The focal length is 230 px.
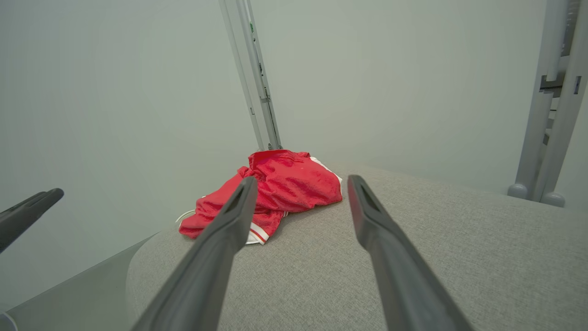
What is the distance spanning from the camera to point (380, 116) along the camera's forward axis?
76.3 centimetres

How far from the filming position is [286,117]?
3.700ft

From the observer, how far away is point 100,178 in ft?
2.73

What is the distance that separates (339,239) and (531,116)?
0.55 meters

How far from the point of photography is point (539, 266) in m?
0.22

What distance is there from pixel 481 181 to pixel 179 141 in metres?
1.08

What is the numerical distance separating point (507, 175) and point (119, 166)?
125.7 cm

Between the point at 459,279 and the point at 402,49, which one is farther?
the point at 402,49

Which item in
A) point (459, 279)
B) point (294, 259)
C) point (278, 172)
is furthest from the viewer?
point (278, 172)

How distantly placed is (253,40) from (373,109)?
0.67m

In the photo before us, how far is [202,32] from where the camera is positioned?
0.93 metres

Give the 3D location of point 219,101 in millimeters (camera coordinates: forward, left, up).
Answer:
(1034, 335, 287)

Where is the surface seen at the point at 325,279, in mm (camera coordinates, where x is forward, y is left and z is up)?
(262, -37, -134)

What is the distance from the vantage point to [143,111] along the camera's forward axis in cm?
86.6

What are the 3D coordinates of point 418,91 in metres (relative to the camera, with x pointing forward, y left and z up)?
(0.649, -0.361, 0.210)

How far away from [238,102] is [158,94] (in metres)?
0.34

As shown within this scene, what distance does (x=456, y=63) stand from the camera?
1.831ft

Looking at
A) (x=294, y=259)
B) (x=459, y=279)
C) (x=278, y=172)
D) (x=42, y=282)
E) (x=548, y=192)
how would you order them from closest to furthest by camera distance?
(x=459, y=279), (x=294, y=259), (x=278, y=172), (x=548, y=192), (x=42, y=282)

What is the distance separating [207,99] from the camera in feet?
3.29

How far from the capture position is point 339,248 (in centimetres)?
30.0

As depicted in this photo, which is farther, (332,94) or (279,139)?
(279,139)

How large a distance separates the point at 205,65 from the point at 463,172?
102.7cm

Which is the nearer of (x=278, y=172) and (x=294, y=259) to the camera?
(x=294, y=259)
